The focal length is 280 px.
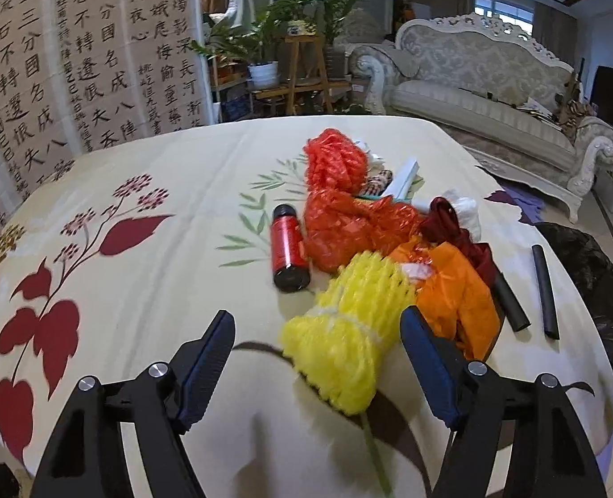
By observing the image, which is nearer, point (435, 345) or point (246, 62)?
point (435, 345)

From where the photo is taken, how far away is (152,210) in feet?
0.819

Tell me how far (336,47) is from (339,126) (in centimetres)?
123.7

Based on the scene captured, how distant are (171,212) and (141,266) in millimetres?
71

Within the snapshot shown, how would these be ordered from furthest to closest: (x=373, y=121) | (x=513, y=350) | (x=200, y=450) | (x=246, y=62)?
(x=246, y=62), (x=373, y=121), (x=513, y=350), (x=200, y=450)

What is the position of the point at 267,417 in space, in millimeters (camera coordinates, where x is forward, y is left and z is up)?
(118, 20, -84)

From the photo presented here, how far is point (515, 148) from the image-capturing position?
3.915 ft

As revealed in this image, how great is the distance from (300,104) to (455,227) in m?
1.481

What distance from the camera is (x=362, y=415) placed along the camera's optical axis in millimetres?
117

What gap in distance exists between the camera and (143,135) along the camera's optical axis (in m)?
0.883

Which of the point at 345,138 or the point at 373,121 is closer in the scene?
the point at 345,138

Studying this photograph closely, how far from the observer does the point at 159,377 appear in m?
0.065

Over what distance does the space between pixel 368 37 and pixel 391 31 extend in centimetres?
104.0

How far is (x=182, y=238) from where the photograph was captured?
0.216 metres

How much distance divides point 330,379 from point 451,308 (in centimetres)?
6.6

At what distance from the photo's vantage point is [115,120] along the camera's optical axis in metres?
0.749

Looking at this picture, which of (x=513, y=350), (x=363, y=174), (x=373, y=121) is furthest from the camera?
(x=373, y=121)

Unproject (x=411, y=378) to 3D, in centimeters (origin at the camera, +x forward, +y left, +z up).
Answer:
(12.8, -5.6, -7.0)

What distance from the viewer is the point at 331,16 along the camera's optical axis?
106.3 centimetres

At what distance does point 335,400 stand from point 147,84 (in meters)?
1.161

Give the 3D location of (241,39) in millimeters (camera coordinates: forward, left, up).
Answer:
(1058, 341, 1054)

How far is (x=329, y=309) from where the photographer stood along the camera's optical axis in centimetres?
11.0

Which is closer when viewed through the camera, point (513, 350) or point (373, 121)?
point (513, 350)
